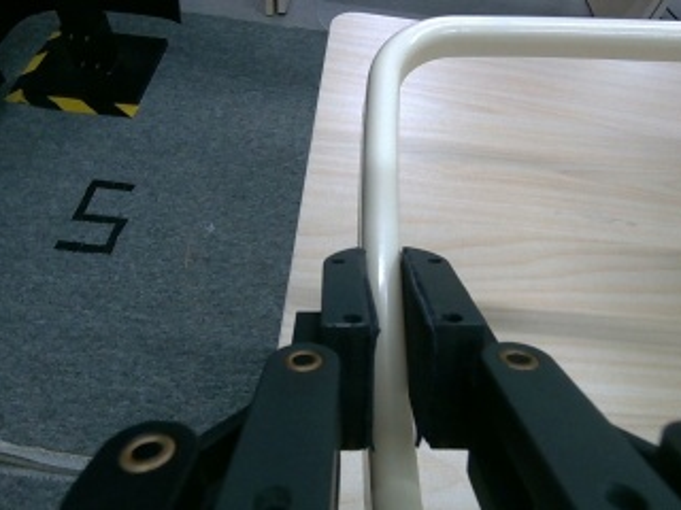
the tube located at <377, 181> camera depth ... 11.4 cm
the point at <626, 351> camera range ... 23.2 cm
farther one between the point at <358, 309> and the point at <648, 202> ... The point at <648, 202>
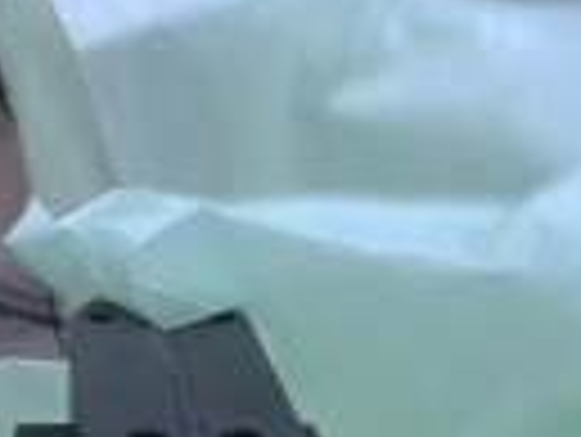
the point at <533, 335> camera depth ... 13.5 cm
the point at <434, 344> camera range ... 13.6 cm
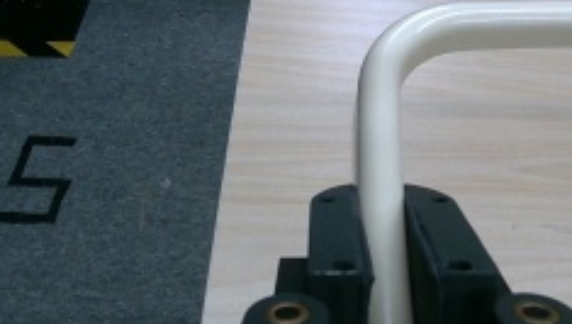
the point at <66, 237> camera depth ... 98.1 cm
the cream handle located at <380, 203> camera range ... 9.8 cm
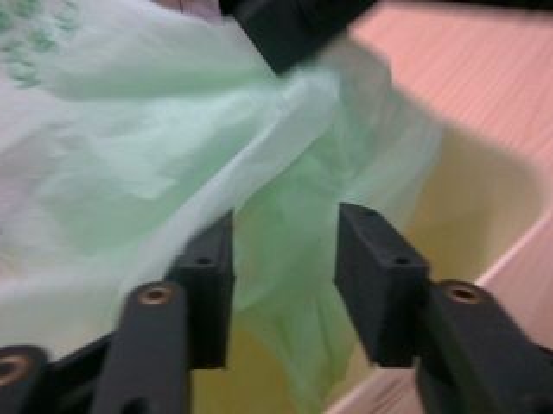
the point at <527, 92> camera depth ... 38.5 cm
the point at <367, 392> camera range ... 9.0 cm
